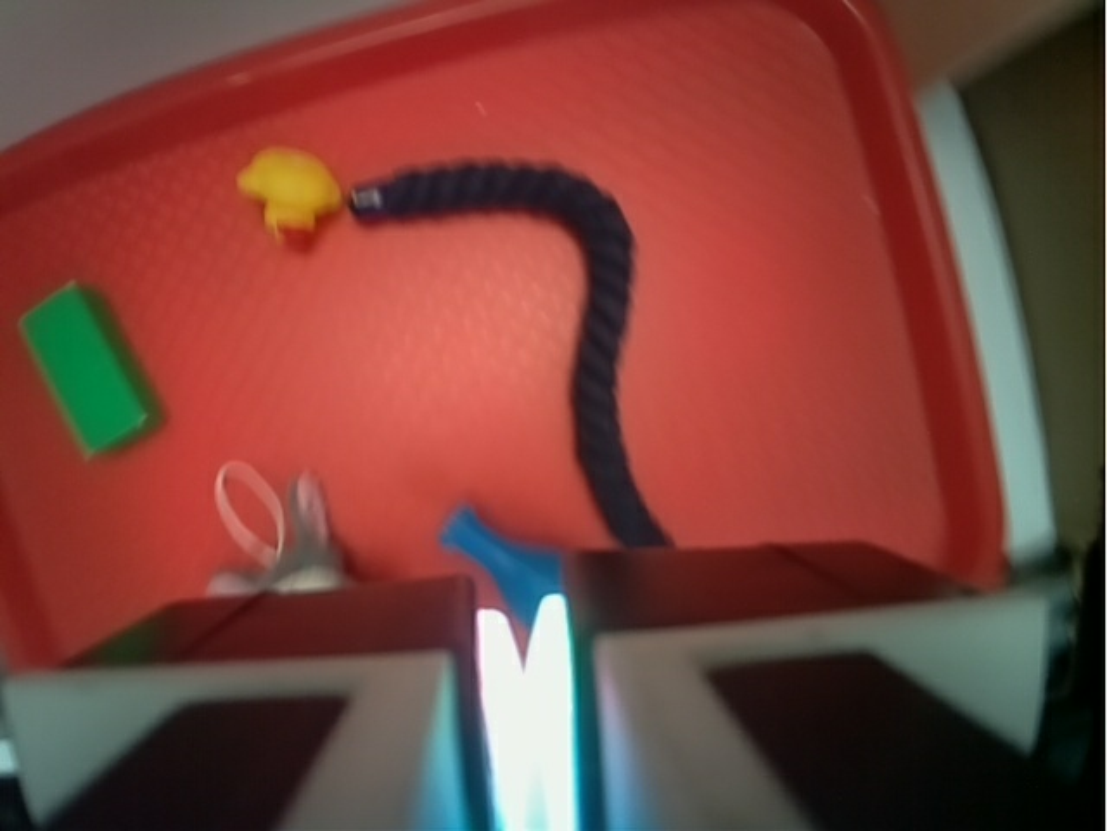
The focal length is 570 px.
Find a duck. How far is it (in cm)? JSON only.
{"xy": [289, 186], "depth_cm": 20.0}
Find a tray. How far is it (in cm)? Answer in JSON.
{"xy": [813, 312], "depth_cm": 22.2}
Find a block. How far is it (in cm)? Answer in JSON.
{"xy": [83, 371], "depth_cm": 20.6}
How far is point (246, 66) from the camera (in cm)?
19.4
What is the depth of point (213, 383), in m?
0.22
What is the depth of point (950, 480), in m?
0.22
